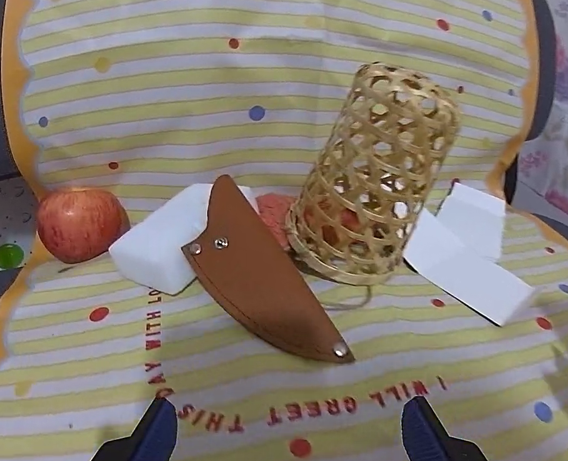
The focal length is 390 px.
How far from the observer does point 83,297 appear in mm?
258

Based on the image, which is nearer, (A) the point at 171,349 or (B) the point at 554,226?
(A) the point at 171,349

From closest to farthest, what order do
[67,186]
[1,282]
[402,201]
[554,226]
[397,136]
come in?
1. [397,136]
2. [402,201]
3. [1,282]
4. [67,186]
5. [554,226]

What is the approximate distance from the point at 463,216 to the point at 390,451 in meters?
0.310

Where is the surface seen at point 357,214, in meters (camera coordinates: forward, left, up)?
(0.237, -0.045, 0.010)

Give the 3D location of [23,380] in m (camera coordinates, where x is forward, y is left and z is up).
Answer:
(0.187, 0.164, -0.084)

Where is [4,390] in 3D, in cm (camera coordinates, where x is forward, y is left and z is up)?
(17.8, 17.6, -8.9)

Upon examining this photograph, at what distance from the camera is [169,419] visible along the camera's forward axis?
99 mm

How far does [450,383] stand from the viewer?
18.9 centimetres

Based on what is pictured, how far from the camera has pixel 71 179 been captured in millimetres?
326

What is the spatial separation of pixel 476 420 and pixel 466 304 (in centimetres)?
10.8

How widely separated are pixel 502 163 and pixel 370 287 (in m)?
0.329

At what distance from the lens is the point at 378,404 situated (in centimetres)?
17.6

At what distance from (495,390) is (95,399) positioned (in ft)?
0.758

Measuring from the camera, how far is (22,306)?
24.8 centimetres

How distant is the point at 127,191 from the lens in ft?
1.132

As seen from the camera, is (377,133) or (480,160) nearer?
(377,133)

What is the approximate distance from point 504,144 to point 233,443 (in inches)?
18.23

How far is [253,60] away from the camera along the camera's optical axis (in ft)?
1.023

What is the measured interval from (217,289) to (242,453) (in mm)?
100

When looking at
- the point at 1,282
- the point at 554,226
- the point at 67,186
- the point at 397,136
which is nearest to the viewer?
the point at 397,136

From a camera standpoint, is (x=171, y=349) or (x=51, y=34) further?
(x=51, y=34)

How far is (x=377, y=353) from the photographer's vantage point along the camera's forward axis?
20.6cm
